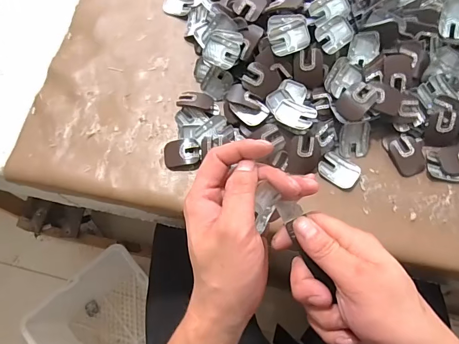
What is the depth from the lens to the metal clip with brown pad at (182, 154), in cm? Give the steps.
Edges: (163, 154), (201, 154)
Actual span parallel to the image plane ≈ 4.0 cm
Span in pixels = 201 - 163 = 38 px
Focal length ≈ 370 px
Distance = focal length · actual span / span in pixels = 370 · 4.0 / 38 = 38.9 cm
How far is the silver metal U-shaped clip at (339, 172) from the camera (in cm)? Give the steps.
Edges: (320, 161), (356, 182)
Actual span parallel to the image plane ≈ 4.4 cm
Span in pixels = √((356 - 320)² + (182 - 161)²) = 42 px
Distance = focal length · actual span / span in pixels = 370 · 4.4 / 42 = 38.8 cm
